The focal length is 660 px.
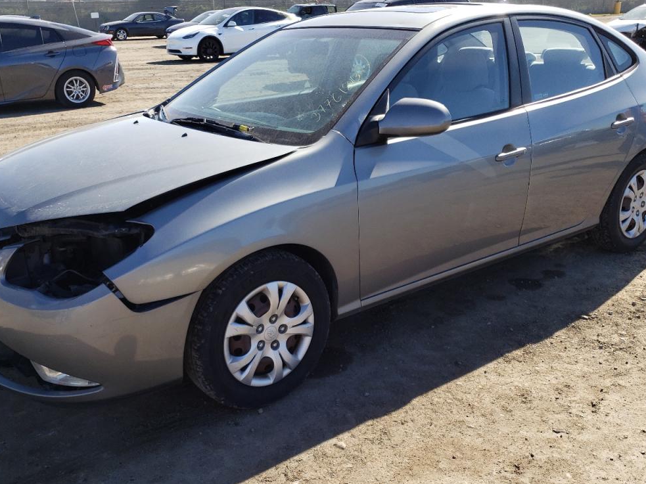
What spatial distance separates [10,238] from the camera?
2.88 meters

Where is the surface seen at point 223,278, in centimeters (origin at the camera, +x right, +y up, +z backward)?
(-42, -15, -281)

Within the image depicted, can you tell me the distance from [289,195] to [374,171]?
1.64ft

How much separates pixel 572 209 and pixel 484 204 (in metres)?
0.95

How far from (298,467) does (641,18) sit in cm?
2069

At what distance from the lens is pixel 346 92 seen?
11.2 feet

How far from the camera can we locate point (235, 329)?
2.90 m

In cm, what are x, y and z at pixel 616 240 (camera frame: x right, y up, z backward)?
(212, 1, -480)

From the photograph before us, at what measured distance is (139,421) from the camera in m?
3.08

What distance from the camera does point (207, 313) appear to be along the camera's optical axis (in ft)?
9.14

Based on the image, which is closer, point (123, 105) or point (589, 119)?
point (589, 119)

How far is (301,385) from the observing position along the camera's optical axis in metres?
3.34

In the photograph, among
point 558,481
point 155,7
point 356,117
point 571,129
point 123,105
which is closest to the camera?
point 558,481

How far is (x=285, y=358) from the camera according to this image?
3133mm

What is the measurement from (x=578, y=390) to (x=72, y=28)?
10.7m

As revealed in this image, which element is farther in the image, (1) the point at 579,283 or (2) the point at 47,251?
(1) the point at 579,283

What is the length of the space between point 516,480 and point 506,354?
1.05 metres

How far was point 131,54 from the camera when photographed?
21.8m

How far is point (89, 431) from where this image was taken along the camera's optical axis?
3.01m

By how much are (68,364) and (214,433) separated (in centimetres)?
73

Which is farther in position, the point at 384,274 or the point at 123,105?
the point at 123,105

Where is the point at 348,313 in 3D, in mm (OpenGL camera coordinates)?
(131, -368, -3396)

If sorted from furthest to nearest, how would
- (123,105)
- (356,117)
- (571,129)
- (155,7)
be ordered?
(155,7) → (123,105) → (571,129) → (356,117)
